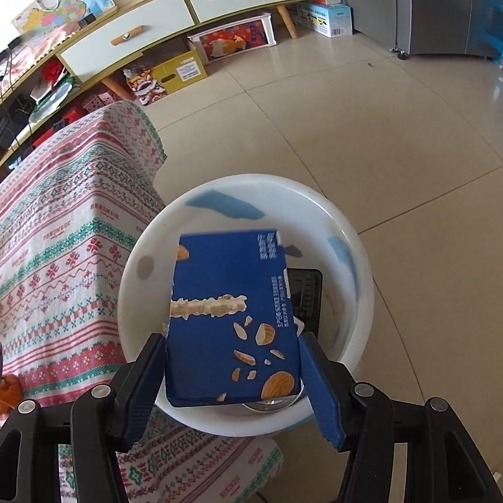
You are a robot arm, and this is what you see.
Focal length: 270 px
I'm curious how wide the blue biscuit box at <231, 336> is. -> 5.3 cm.
